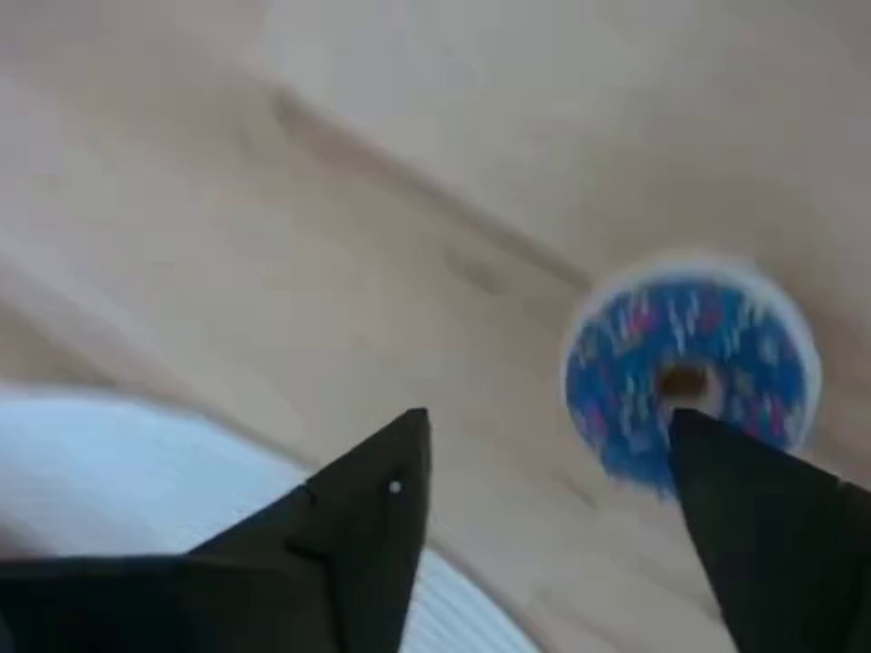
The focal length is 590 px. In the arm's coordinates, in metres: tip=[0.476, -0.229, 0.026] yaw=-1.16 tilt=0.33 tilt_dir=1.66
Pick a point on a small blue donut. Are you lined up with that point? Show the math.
Small blue donut: at (690, 378)
Spot straight below the gripper: (566, 404)
Error right in the picture ~ 0.023 m
Error up in the picture ~ 0.008 m
Picture right, in the arm's axes = (cos(yaw), sin(yaw)) = (cos(-1.16), sin(-1.16)) = (0.399, -0.917)
Picture up, in the arm's axes = (-sin(yaw), cos(yaw)) = (0.917, 0.399)
Move = error right * picture right + error up * picture up = 0.023 * (0.399, -0.917) + 0.008 * (0.917, 0.399) = (0.017, -0.018) m
Goal = tip + move = (0.476, -0.229) + (0.017, -0.018) = (0.493, -0.247) m
Distance to move = sqrt(0.017**2 + (-0.018)**2) = 0.025 m
Lined up (within 0.02 m)? 0.025 >= 0.02, so no
